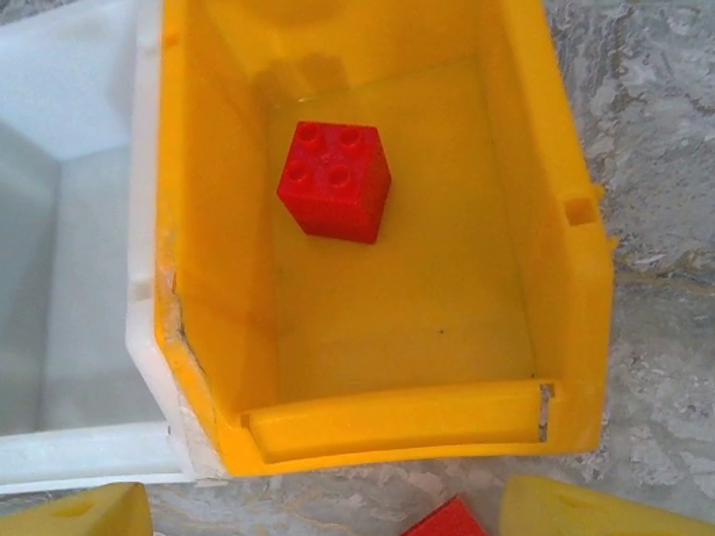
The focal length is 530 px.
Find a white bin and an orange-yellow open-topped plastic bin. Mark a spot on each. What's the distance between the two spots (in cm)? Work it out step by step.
White bin: pixel (16, 392), depth ≈ 23.7 cm
Orange-yellow open-topped plastic bin: pixel (451, 337), depth ≈ 20.4 cm
Offset in the image plane ≈ 18.9 cm
Depth offset = 23.7 - 20.4 = 3.3 cm
Straight-line distance = sqrt(offset in the image plane^2 + depth offset^2) = sqrt(18.9^2 + 3.3^2) = 19.2 cm
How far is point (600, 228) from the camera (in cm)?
12.7
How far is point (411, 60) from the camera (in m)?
0.23
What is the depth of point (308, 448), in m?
0.17
